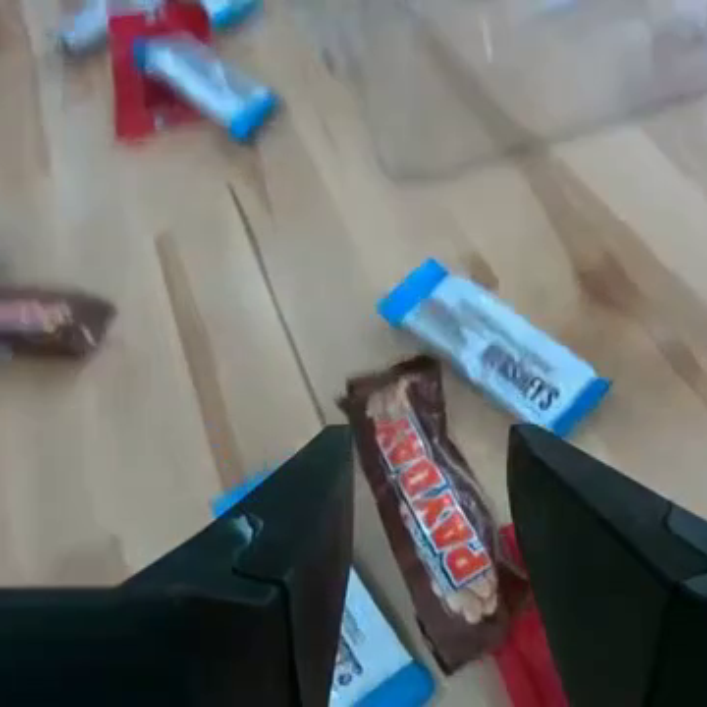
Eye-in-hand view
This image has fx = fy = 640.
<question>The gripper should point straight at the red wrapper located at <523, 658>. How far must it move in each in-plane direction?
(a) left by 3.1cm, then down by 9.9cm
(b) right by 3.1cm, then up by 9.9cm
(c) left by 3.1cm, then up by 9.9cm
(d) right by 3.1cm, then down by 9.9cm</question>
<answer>(d) right by 3.1cm, then down by 9.9cm</answer>
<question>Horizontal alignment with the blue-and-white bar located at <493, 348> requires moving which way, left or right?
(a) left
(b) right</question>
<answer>(b) right</answer>
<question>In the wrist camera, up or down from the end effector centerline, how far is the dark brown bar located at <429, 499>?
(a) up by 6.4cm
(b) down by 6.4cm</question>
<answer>(b) down by 6.4cm</answer>
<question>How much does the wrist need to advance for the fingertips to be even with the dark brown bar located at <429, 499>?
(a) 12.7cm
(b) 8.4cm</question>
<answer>(b) 8.4cm</answer>
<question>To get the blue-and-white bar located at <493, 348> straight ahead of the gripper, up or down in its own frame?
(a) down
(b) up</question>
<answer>(a) down</answer>
